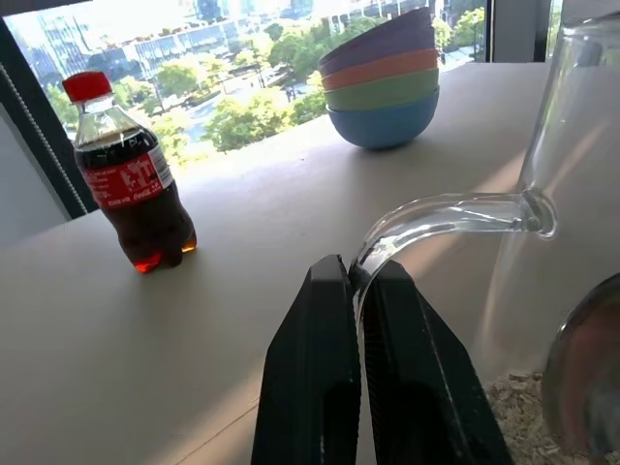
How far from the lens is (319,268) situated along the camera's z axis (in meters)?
0.084

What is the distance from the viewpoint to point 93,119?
0.862 ft

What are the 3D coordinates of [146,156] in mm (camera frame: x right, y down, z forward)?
(-120, -55, 272)

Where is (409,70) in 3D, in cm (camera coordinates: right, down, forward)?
(9.1, -15.7, 36.9)

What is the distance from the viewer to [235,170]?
46.2 centimetres

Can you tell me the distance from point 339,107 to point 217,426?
32.8cm

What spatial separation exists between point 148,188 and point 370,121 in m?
0.234

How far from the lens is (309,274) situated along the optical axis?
83 millimetres

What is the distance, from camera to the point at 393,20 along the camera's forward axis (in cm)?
35.2

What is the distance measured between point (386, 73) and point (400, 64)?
0.015 meters

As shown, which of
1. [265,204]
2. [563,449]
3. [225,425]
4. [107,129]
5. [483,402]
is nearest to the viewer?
[483,402]

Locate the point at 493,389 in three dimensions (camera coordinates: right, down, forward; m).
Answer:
(0.061, 0.054, 0.131)

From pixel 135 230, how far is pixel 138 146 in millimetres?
63

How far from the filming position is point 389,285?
7.7 cm

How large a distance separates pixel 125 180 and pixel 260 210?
12.3cm

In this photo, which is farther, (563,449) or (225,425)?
(225,425)

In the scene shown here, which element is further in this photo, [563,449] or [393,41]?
[393,41]

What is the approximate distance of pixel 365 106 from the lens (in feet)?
1.292

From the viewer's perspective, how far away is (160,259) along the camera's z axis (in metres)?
0.305

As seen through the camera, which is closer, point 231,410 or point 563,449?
point 563,449

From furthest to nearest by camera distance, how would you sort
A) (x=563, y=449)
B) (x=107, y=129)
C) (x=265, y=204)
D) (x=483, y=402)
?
(x=265, y=204), (x=107, y=129), (x=563, y=449), (x=483, y=402)

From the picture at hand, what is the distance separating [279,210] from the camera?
349mm

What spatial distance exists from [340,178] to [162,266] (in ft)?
0.608
